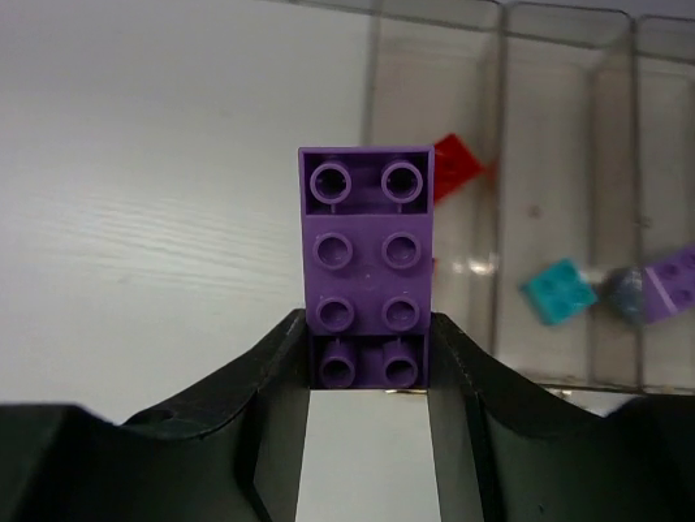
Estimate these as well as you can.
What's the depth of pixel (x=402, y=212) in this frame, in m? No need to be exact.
The depth is 0.13 m.
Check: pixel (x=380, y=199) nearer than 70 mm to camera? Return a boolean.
False
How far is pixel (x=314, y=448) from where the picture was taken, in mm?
Pixel (x=314, y=448) sits about 320 mm away.
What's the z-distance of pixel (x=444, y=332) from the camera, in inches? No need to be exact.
Depth: 5 in.
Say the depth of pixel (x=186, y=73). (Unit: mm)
Roughly 362 mm.
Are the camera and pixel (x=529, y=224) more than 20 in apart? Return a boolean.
False
